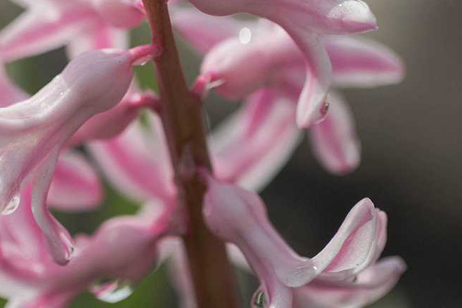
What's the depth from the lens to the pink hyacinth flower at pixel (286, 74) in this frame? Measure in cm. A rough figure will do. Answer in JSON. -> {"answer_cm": 15}
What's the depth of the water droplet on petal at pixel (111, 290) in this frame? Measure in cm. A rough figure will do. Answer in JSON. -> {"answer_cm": 14}
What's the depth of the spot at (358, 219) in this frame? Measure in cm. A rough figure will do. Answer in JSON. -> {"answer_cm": 12}
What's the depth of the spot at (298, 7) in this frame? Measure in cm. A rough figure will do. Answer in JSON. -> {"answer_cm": 13}
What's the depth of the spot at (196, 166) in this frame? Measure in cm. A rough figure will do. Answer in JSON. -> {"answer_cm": 14}
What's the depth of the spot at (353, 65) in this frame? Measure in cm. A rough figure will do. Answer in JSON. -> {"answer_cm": 16}
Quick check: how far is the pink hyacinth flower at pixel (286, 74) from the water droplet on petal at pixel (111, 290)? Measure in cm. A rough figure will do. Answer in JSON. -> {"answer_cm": 4}
